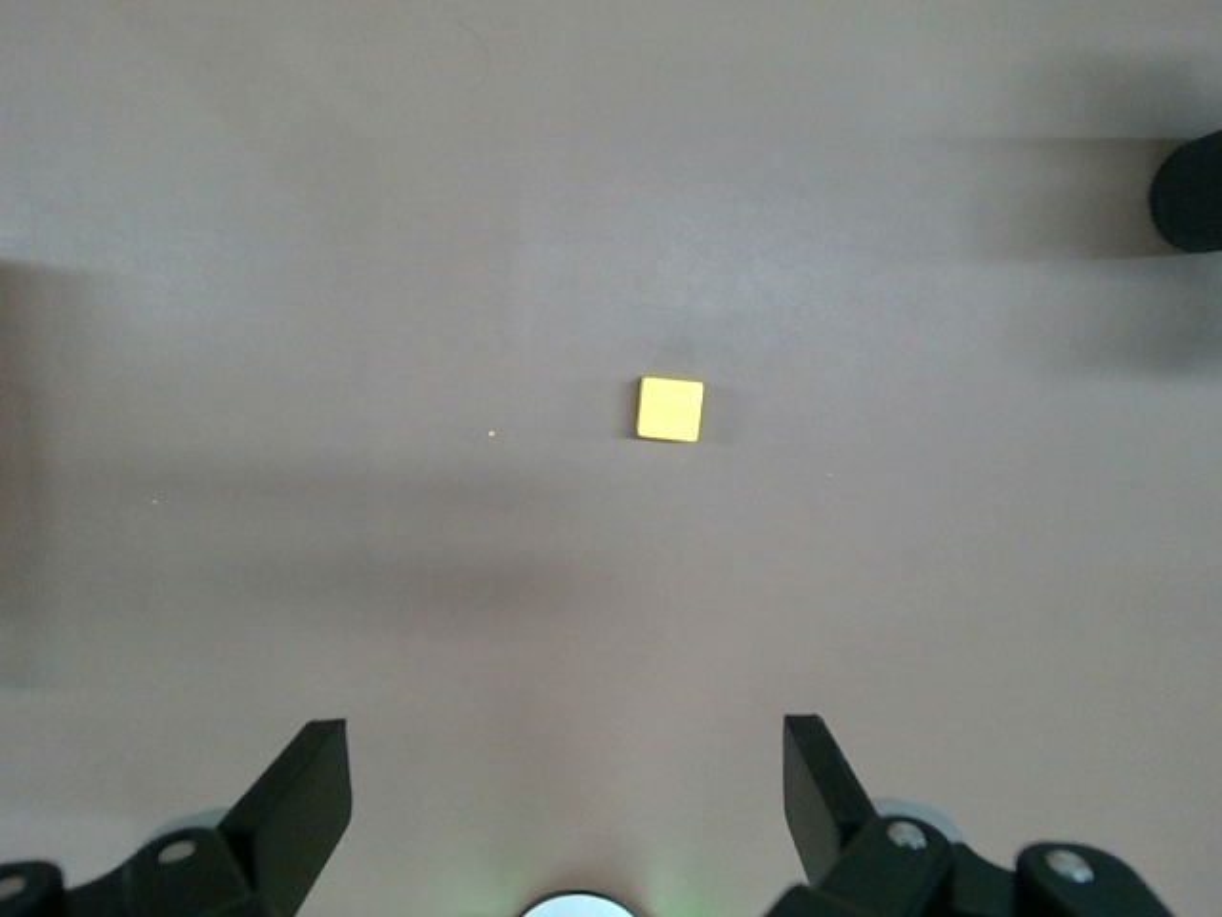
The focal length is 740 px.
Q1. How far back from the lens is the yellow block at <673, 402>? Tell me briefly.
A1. 61.5cm from the camera.

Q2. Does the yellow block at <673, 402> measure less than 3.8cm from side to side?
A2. No.

